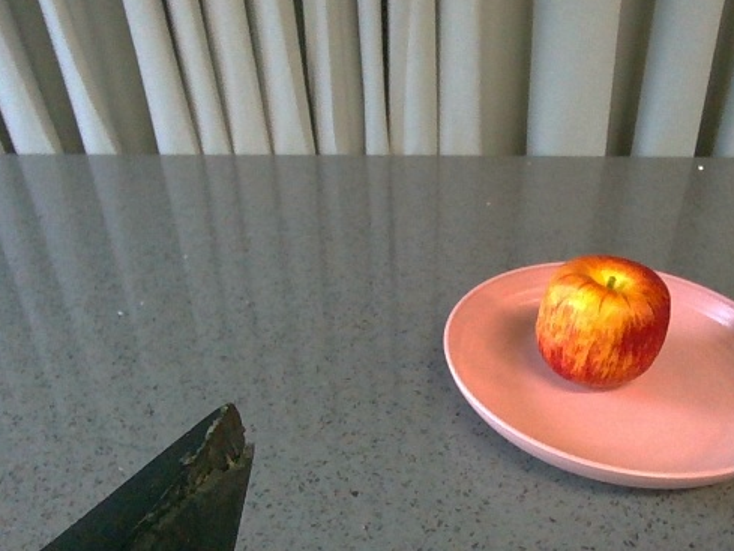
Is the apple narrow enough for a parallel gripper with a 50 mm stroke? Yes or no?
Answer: No
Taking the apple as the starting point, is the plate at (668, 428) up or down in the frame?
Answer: Down
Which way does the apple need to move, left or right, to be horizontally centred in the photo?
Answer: Left
